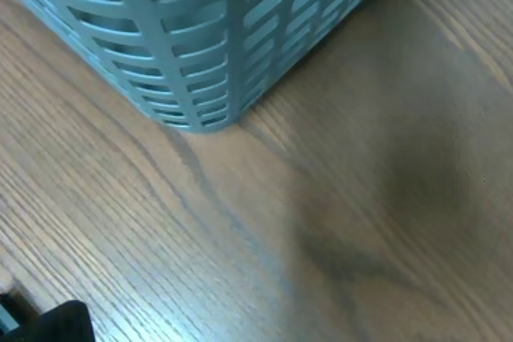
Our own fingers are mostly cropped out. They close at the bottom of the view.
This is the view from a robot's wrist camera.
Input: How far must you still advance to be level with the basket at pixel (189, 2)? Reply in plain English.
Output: Something like 10.7 cm.
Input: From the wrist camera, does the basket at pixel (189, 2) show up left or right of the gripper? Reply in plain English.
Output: Easy: left.
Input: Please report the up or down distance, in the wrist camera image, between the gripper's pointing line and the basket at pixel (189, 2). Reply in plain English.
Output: 5.4 cm up in the wrist view.
